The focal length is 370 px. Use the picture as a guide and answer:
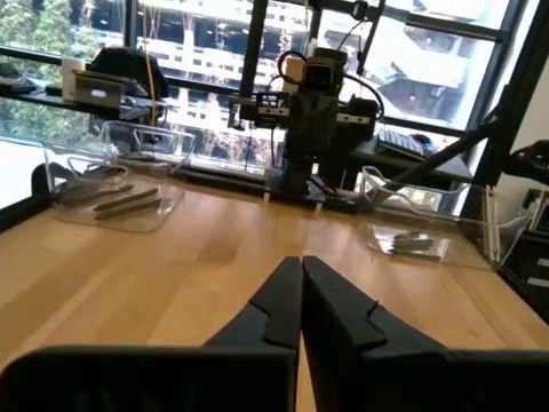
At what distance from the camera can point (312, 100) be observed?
1.819 feet

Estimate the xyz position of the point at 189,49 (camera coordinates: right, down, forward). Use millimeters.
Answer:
(-697, -1274, 3012)

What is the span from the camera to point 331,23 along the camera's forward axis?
127.1cm

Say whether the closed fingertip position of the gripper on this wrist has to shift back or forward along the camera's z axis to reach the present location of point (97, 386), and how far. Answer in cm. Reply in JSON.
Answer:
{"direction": "back", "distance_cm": 7.5}

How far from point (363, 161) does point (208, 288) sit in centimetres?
78.3

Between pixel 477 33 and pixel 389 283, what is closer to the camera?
pixel 389 283

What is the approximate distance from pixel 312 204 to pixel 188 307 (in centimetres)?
41.2

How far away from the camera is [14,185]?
2225 millimetres

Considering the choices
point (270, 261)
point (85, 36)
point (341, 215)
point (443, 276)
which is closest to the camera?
point (270, 261)

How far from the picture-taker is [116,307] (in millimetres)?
360

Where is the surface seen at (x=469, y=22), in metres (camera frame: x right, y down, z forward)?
(1.659, -1.563, 3.163)

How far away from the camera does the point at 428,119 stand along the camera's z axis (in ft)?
11.142

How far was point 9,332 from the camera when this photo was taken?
306 millimetres

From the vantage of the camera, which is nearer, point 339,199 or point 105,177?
point 105,177

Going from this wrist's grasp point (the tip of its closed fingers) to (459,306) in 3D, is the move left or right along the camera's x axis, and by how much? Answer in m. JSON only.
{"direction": "right", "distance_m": 0.226}

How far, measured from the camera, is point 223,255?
1.616ft

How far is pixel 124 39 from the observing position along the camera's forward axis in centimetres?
297.3

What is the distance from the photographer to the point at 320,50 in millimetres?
597

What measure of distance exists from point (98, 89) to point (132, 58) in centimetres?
54.3

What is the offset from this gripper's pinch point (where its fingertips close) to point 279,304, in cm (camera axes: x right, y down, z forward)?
(-0.7, -0.1, -3.8)

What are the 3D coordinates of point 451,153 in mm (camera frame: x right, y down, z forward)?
(352, -104, 742)

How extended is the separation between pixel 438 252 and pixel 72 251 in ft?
1.799

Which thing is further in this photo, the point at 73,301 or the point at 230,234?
the point at 230,234

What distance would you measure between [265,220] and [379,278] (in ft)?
0.704

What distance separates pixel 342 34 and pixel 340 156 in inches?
17.29

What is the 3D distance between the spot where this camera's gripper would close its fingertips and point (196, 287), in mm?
327

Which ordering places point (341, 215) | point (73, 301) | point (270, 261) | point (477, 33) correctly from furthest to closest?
point (477, 33) > point (341, 215) > point (270, 261) > point (73, 301)
